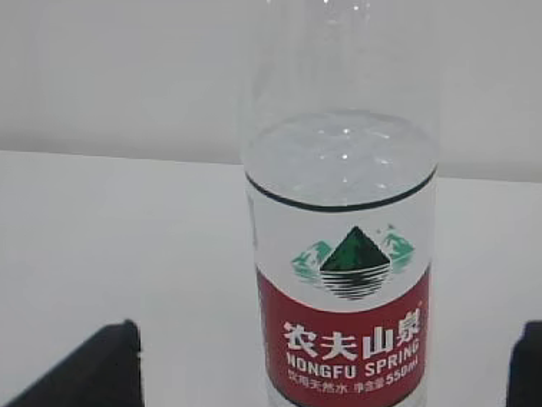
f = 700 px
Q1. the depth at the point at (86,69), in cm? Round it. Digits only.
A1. 49

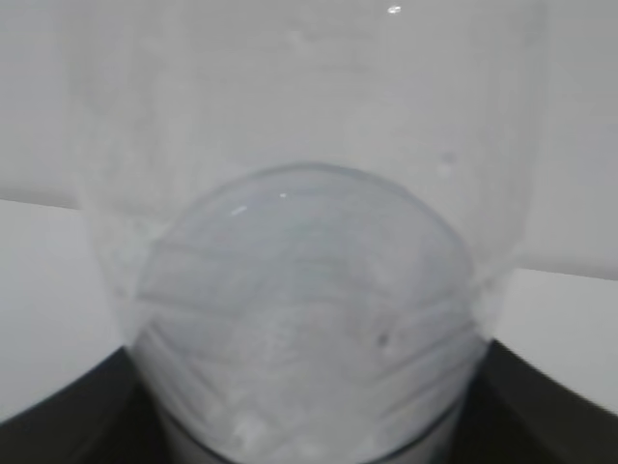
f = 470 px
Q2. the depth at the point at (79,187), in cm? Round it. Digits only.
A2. 41

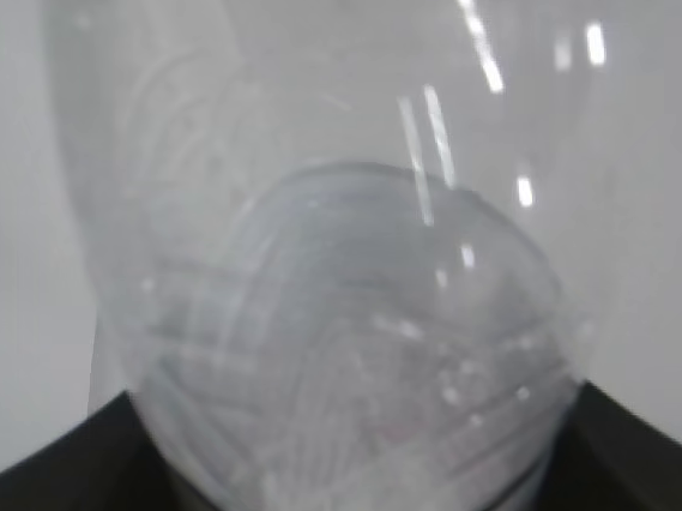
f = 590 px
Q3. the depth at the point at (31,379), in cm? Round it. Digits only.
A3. 43

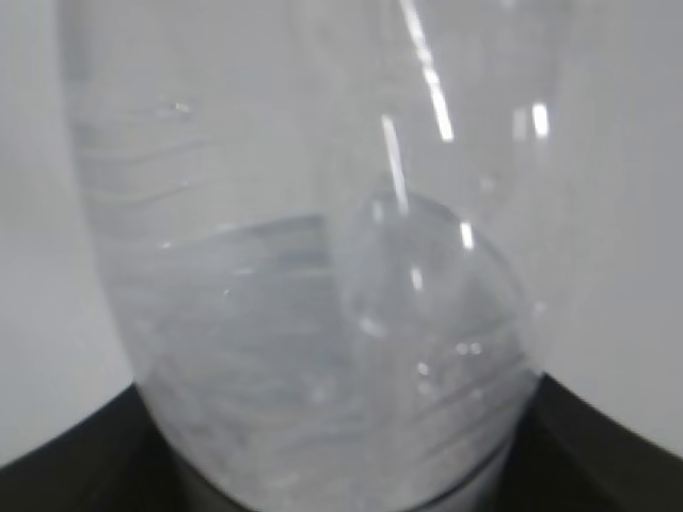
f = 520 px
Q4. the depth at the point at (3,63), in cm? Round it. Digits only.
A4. 37

